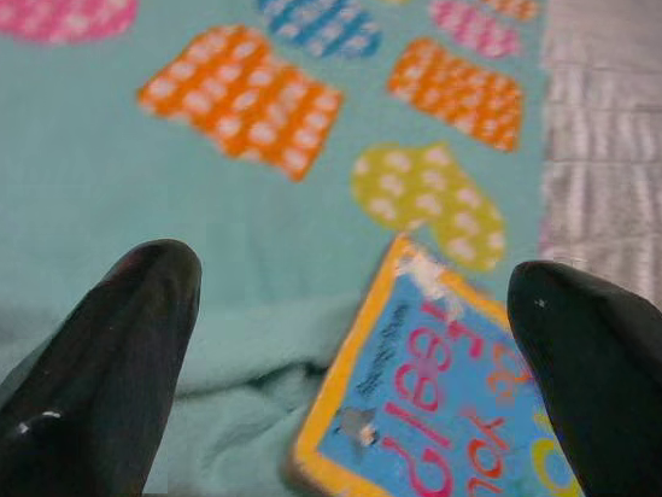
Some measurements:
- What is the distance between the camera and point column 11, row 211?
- The camera is 9.6 in from point column 11, row 211.
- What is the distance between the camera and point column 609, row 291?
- The camera is 3.1 in from point column 609, row 291.
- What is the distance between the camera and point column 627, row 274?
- The camera is 15.8 in from point column 627, row 274.
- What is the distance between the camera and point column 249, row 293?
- The camera is 10.2 in from point column 249, row 293.
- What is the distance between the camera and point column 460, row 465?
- The camera is 9.1 in from point column 460, row 465.
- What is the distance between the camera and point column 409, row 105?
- The camera is 17.2 in from point column 409, row 105.
